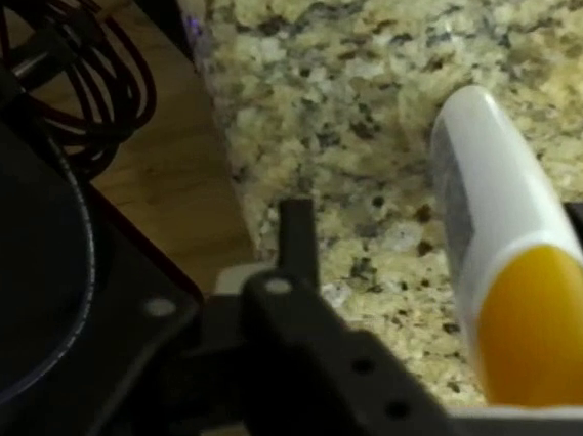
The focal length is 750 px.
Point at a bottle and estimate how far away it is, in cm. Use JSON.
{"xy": [537, 332], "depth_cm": 13.4}
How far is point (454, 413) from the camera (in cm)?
9.9
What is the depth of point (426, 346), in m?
0.258
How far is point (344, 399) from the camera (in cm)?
8.9
